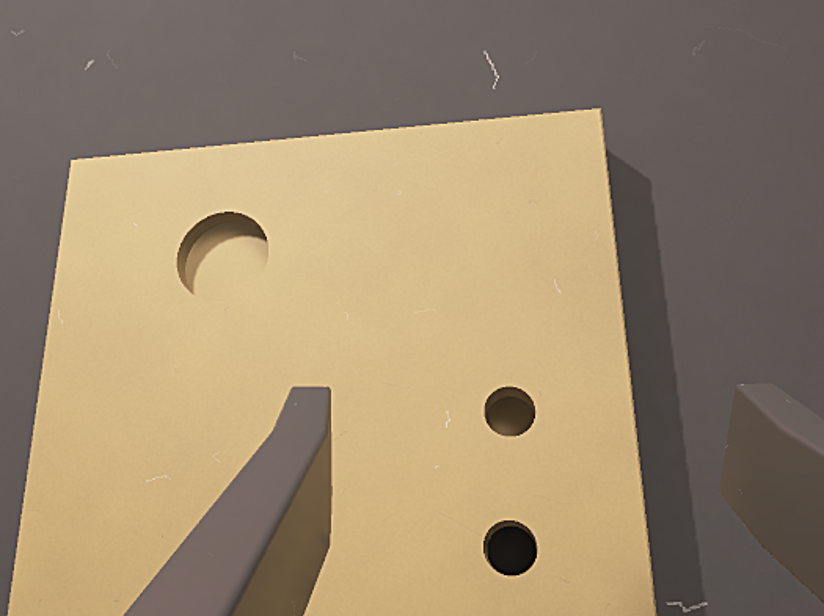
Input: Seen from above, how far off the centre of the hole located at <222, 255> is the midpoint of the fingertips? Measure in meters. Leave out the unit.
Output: 0.100
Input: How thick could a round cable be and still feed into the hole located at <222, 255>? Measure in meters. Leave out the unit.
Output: 0.027
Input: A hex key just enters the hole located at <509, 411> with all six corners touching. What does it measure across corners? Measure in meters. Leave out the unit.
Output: 0.012
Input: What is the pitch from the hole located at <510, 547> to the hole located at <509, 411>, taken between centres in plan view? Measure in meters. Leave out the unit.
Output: 0.031
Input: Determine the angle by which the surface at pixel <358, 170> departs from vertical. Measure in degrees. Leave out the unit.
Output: 90
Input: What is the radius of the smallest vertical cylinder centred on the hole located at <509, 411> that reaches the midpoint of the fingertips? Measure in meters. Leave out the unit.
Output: 0.016
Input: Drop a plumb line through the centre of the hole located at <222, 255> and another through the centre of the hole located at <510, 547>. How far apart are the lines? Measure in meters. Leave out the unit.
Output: 0.106
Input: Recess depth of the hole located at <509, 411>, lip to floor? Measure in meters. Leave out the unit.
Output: 0.011
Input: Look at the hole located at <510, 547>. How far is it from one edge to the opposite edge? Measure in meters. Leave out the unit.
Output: 0.012
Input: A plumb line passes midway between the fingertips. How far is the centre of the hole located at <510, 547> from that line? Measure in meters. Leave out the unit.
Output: 0.017
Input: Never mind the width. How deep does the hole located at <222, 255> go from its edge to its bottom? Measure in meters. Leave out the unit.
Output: 0.006
